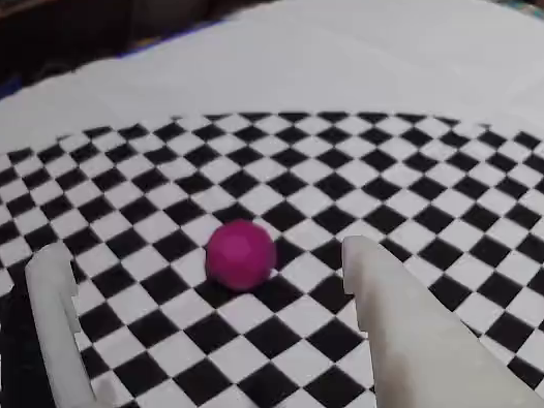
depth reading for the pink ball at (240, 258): 257 millimetres
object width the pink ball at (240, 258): 32 millimetres
